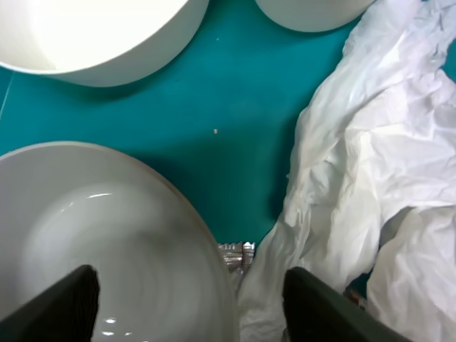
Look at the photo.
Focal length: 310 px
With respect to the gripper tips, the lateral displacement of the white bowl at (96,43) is 4.8 centimetres left.
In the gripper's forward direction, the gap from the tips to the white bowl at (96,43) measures 9.7 centimetres.
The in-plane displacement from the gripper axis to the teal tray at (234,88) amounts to 2.0 centimetres right and 4.5 centimetres up.
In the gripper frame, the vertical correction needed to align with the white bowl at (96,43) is 6.5 centimetres up.
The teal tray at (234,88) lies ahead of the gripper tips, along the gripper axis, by 7.6 centimetres.
